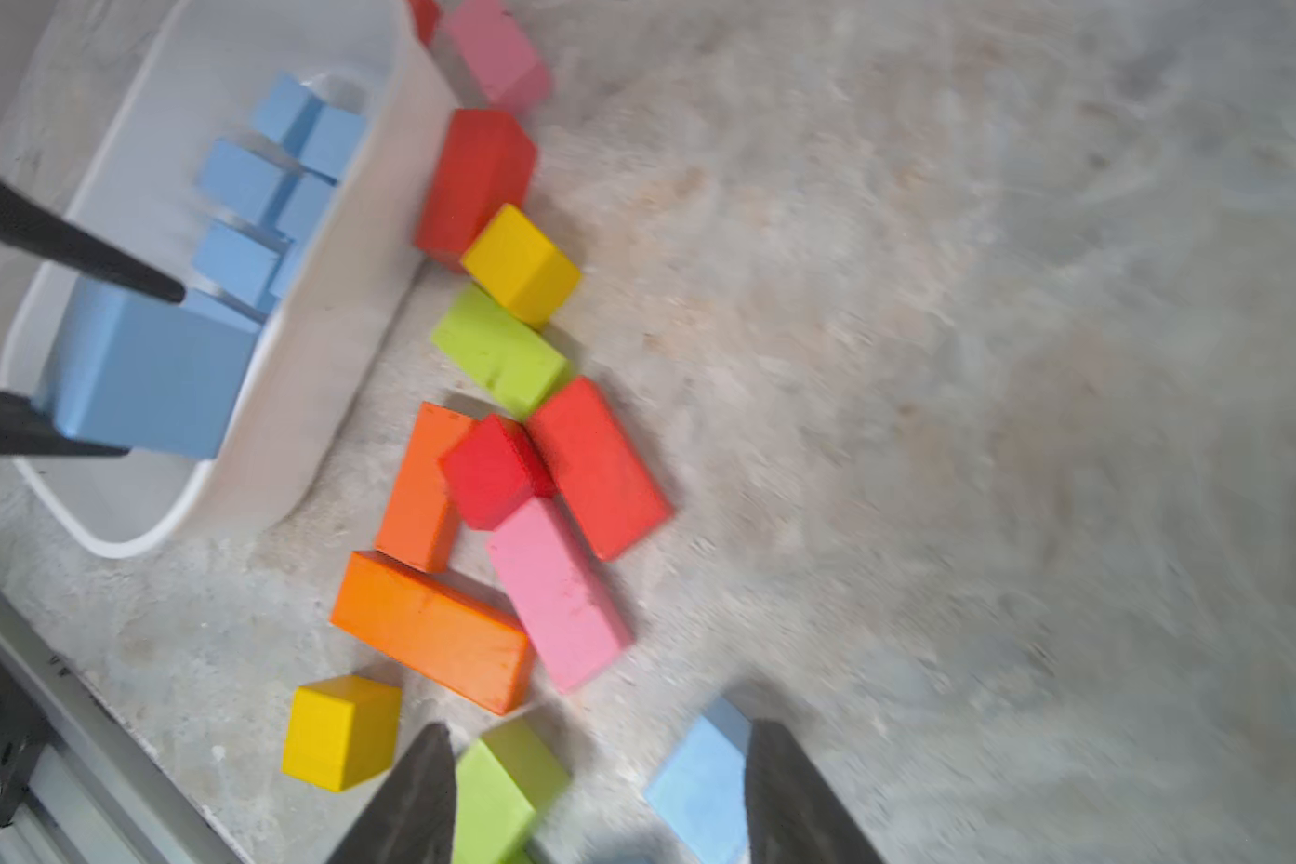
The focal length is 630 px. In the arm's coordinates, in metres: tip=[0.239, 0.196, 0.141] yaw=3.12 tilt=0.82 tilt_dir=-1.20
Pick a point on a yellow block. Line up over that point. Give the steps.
Yellow block: at (524, 272)
Going straight down, the gripper lands at: (749, 661)
Offset right in the picture ≈ -0.074 m
Offset up in the picture ≈ 0.130 m
Picture right, in the arm's axes = (cos(yaw), sin(yaw)) = (cos(3.12), sin(3.12)) = (-1.000, 0.022)
Picture up, in the arm's axes = (-sin(yaw), cos(yaw)) = (-0.022, -1.000)
Move = offset right × picture right + offset up × picture up = -0.074 × (-1.000, 0.022) + 0.130 × (-0.022, -1.000) = (0.071, -0.132) m
New position = tip + move = (0.239, 0.196) + (0.071, -0.132) = (0.310, 0.064) m
Length of the move = √(0.071² + (-0.132)²) = 0.150 m
Already lined up (within 0.02 m)? 0.150 ≥ 0.02, so no
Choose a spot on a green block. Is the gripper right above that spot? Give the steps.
Green block: at (487, 341)
Going straight down, the gripper lands at: (749, 661)
Offset right in the picture ≈ -0.098 m
Offset up in the picture ≈ 0.112 m
Picture right, in the arm's axes = (cos(yaw), sin(yaw)) = (cos(3.12), sin(3.12)) = (-1.000, 0.022)
Picture up, in the arm's axes = (-sin(yaw), cos(yaw)) = (-0.022, -1.000)
Move = offset right × picture right + offset up × picture up = -0.098 × (-1.000, 0.022) + 0.112 × (-0.022, -1.000) = (0.096, -0.114) m
New position = tip + move = (0.239, 0.196) + (0.096, -0.114) = (0.335, 0.082) m
Length of the move = √(0.096² + (-0.114)²) = 0.149 m
Lined up (within 0.02 m)? 0.149 ≥ 0.02, so no
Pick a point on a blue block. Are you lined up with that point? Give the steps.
Blue block: at (146, 368)
Going straight down, the gripper lands at: (749, 661)
Offset right in the picture ≈ -0.113 m
Offset up in the picture ≈ 0.067 m
Picture right, in the arm's axes = (cos(yaw), sin(yaw)) = (cos(3.12), sin(3.12)) = (-1.000, 0.022)
Picture up, in the arm's axes = (-sin(yaw), cos(yaw)) = (-0.022, -1.000)
Move = offset right × picture right + offset up × picture up = -0.113 × (-1.000, 0.022) + 0.067 × (-0.022, -1.000) = (0.112, -0.069) m
New position = tip + move = (0.239, 0.196) + (0.112, -0.069) = (0.351, 0.127) m
Length of the move = √(0.112² + (-0.069)²) = 0.132 m
Lined up (within 0.02 m)? 0.132 ≥ 0.02, so no
